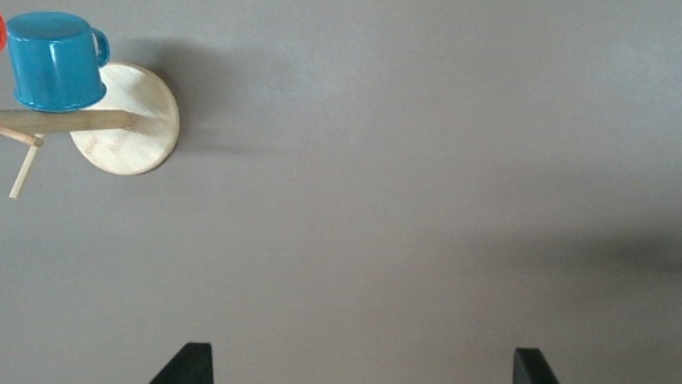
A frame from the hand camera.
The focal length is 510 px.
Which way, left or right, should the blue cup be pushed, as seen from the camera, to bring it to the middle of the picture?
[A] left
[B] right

B

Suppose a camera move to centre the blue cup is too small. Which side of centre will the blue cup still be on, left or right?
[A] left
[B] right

A

